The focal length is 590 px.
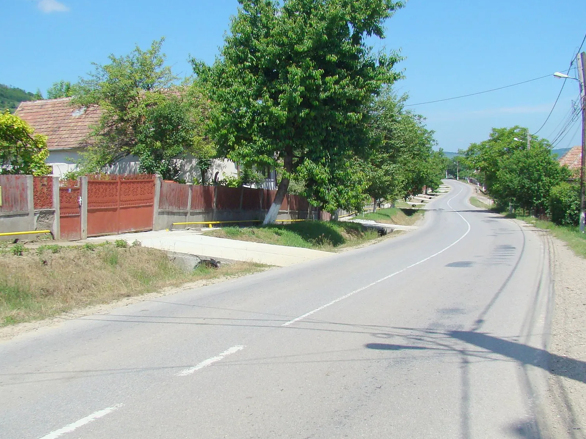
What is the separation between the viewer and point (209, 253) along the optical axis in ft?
57.4

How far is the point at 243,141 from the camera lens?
874 inches

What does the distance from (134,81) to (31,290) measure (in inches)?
625

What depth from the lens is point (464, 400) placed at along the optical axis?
600cm

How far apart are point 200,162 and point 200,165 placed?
226mm

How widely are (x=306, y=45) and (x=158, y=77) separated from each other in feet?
29.3

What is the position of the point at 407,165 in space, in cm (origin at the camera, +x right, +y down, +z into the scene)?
(953, -452, 4866)

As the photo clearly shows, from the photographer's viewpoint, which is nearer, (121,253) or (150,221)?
(121,253)

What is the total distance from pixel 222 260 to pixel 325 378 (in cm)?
1077

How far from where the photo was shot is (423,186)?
6817 cm

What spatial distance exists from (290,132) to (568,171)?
115ft

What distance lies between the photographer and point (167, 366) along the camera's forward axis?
683 cm

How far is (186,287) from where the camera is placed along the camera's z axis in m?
13.3

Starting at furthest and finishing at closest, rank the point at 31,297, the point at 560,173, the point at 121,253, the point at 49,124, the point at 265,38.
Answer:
the point at 560,173
the point at 49,124
the point at 265,38
the point at 121,253
the point at 31,297

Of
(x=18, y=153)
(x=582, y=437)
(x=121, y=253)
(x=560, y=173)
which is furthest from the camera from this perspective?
(x=560, y=173)

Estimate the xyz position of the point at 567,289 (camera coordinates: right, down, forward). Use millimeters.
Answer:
(6431, 1644, 13807)

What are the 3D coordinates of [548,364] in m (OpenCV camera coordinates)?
(3.27, 1.85, 7.57)

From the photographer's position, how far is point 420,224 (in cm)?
4725

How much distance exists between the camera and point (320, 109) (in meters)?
21.8

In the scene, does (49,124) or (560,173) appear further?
(560,173)

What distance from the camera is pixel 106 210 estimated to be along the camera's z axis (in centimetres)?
1870

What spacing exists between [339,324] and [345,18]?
15071mm
